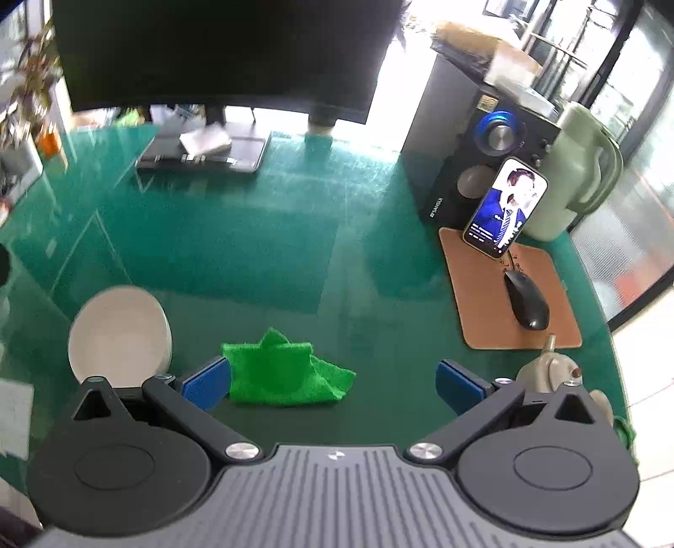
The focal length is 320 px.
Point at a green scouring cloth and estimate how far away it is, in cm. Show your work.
Pixel: (272, 372)
Opposite edges: (286, 337), (293, 405)
Apparent size = sqrt((293 - 286)**2 + (405 - 337)**2) = 68 px
Real size ~ 6.7 cm
Distance from the camera = focal length * real size / apparent size = 320 * 6.7 / 68 = 31.5 cm
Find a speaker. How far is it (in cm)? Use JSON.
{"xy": [466, 126], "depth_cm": 31.7}
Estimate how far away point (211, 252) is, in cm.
37.0
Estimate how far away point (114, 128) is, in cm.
51.3
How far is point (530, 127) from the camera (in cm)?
30.3
